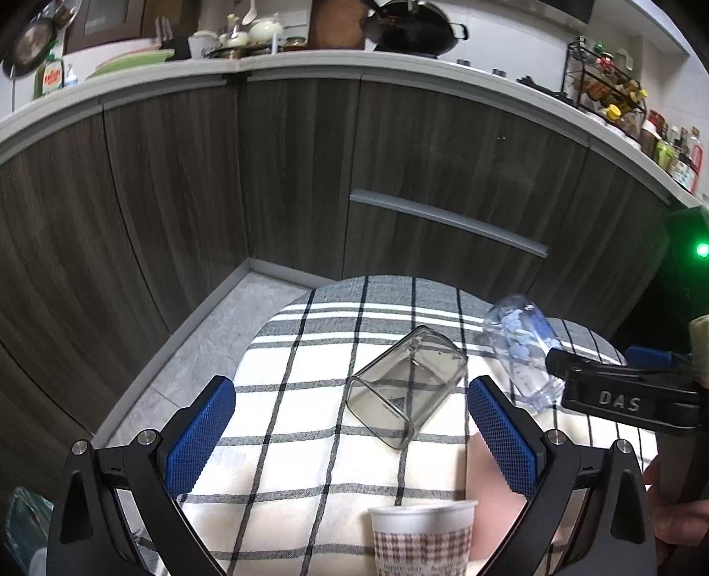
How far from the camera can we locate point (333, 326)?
0.308 metres

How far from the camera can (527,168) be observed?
55.9 cm

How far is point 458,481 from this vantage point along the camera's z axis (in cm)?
18.5

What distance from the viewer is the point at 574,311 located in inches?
28.33

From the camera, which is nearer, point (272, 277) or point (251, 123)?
point (251, 123)

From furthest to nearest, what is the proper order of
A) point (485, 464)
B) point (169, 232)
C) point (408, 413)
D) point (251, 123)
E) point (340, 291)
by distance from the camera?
point (251, 123) > point (169, 232) > point (340, 291) > point (408, 413) > point (485, 464)

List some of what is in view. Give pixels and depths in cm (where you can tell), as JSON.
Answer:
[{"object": "paper cup", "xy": [422, 540]}, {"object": "smoky square glass", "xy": [405, 386]}, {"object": "checked tablecloth", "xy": [309, 468], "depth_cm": 18.7}]

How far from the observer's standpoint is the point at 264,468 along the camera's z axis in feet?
0.597

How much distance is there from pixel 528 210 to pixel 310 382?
68.7 centimetres

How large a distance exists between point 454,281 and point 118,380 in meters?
1.014

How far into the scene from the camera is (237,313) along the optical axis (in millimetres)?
951

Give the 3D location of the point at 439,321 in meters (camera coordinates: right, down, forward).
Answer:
(0.103, 0.040, 0.331)

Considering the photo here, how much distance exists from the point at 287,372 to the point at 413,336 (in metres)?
0.124

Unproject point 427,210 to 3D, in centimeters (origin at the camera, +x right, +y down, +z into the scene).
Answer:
(19.7, -21.0, 72.7)

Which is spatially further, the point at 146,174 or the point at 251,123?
the point at 251,123

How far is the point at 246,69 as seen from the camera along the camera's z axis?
1.897 feet

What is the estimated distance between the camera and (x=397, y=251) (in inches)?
32.77

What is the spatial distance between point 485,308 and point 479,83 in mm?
508
